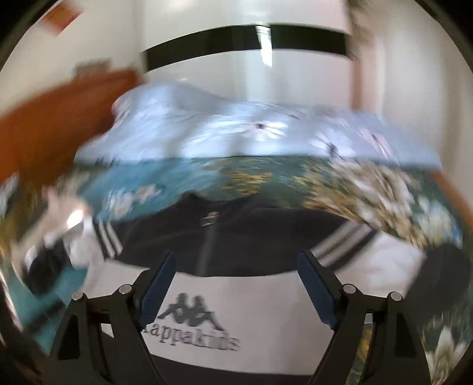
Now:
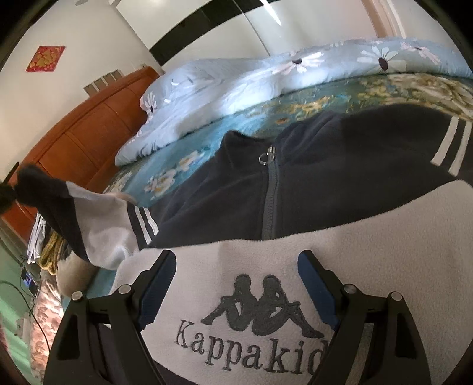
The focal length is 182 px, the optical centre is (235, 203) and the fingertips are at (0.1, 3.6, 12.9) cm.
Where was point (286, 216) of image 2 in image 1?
[213, 264]
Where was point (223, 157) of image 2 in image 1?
[178, 212]
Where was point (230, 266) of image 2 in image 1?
[176, 287]
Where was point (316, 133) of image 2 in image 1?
[245, 214]
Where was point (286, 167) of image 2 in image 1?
[219, 232]
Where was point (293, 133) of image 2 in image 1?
[229, 208]
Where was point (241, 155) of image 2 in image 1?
[192, 214]
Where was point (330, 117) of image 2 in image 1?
[259, 204]
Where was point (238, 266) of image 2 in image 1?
[181, 288]
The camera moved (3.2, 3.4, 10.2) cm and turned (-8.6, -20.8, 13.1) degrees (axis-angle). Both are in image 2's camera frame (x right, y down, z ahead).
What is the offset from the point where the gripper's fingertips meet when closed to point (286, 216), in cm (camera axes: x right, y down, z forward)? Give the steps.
Match in image 1: (213, 264)
Lens distortion: too large to triangulate
Depth ≈ 14.6 cm
Right of the camera = (x - centre x) × depth / focal length = (286 - 235) × 14.6 / 182 = 4.1 cm
Down from the camera = (y - centre y) × depth / focal length = (216 - 203) × 14.6 / 182 = 1.0 cm
From the fingertips = (right, down, depth) - fingertips = (4.1, 1.0, 14.6) - (0.1, 3.6, 12.9) = (4.0, -2.6, 1.7) cm
If I closed now, would that point be between the fingertips? no
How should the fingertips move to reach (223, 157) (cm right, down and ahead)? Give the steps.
Match in image 1: (178, 212)
Lens distortion: small
Without the rotation = (178, 212) rotated by (8.6, 20.8, -13.1) degrees = (246, 190)
Disparity in y = 190 - 157 = 33 px
Pixels from centre = 190 - 203 = -13 px
Depth = (focal length × move down - pixels from centre × move ahead) / disparity = (182 × 3.4 - (-13) × 10.2) / 33 = (618.8 - (-132.6)) / 33 = 751.4 / 33 = 22.8 cm
Right of the camera = (x - centre x) × depth / focal length = (223 - 235) × 22.8 / 182 = -1.5 cm
Down from the camera = (y - centre y) × depth / focal length = (157 - 203) × 22.8 / 182 = -5.8 cm
From the fingertips = (right, down, depth) - fingertips = (-1.5, -5.8, 22.8) - (0.1, 3.6, 12.9) = (-1.6, -9.4, 9.9) cm
If I closed now, would that point be between the fingertips? no
